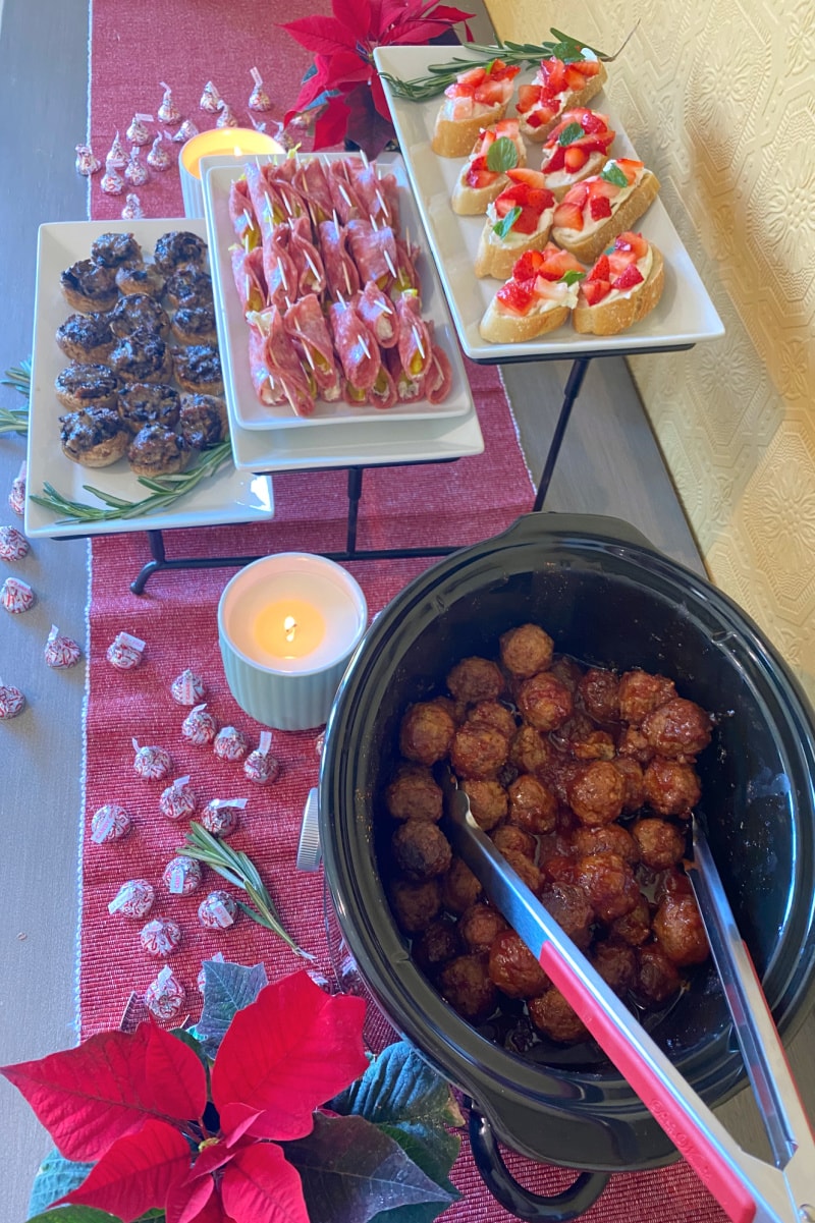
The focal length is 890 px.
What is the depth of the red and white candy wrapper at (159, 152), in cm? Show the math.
Opposite edges: (157, 134), (167, 168)
Actual size: about 5.4 cm
Size in the image = sqrt((167 - 157)^2 + (168 - 134)^2) = 35 px
Depth = focal length * actual size / size in the image = 890 * 5.4 / 35 = 137.3 cm
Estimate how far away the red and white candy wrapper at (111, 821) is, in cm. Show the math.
Opposite edges: (90, 824), (131, 824)
Actual size: about 3.9 cm
Size in the image = 131 - 90 = 41 px
Depth = focal length * actual size / size in the image = 890 * 3.9 / 41 = 84.7 cm
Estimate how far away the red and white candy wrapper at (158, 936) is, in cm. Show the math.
Opposite edges: (140, 938), (181, 938)
Actual size: about 3.8 cm
Size in the image = 181 - 140 = 41 px
Depth = focal length * actual size / size in the image = 890 * 3.8 / 41 = 82.5 cm
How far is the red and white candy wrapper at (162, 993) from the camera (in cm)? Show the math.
Opposite edges: (154, 980), (177, 1016)
Actual size: about 3.7 cm
Size in the image = sqrt((177 - 154)^2 + (1016 - 980)^2) = 43 px
Depth = focal length * actual size / size in the image = 890 * 3.7 / 43 = 76.6 cm
